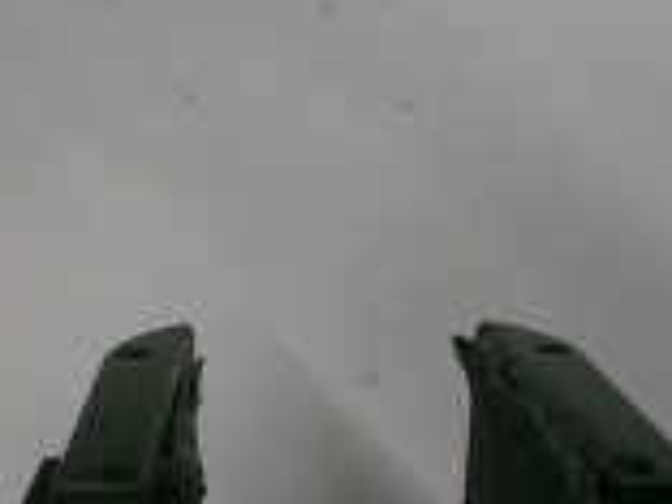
How far back from the lens is the point at x=277, y=135?
A) 15.4 cm
B) 8.1 cm
A)
Distance from the point at x=58, y=342 to the point at x=165, y=131?
A) 0.8 cm
B) 3.9 cm
C) 1.8 cm
D) 8.4 cm
B)
how far apart the point at x=264, y=183 and the point at x=157, y=23
A) 3.5 cm
B) 1.7 cm
A)
How far does the camera sit from the point at x=532, y=247?
A) 14.8 cm
B) 24.5 cm
C) 40.4 cm
A)
Depth reading at the point at x=264, y=183?
A) 8.0 cm
B) 4.2 cm
C) 2.2 cm
D) 15.1 cm
D)
